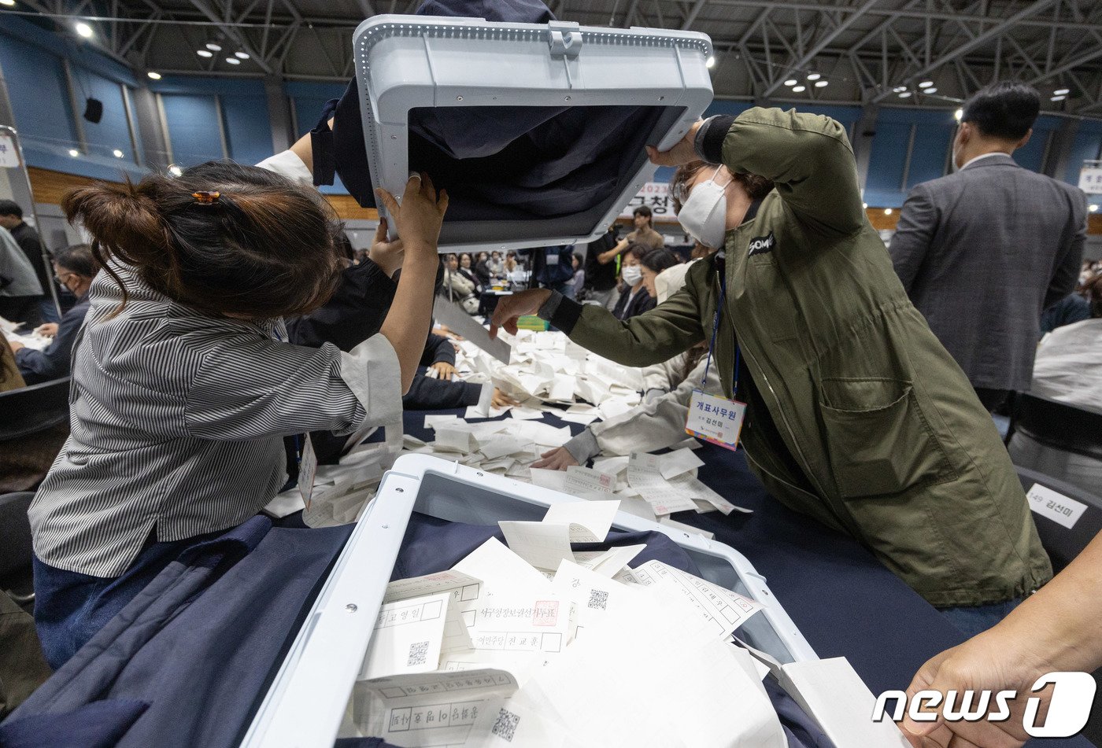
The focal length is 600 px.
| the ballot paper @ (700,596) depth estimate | 68.0 cm |
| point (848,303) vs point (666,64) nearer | Point (666,64) |
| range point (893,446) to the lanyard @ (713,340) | 38.4 cm |
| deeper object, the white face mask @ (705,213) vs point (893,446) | The white face mask @ (705,213) |
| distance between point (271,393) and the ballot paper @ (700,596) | 56.6 cm |
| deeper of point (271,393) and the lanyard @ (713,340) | The lanyard @ (713,340) |
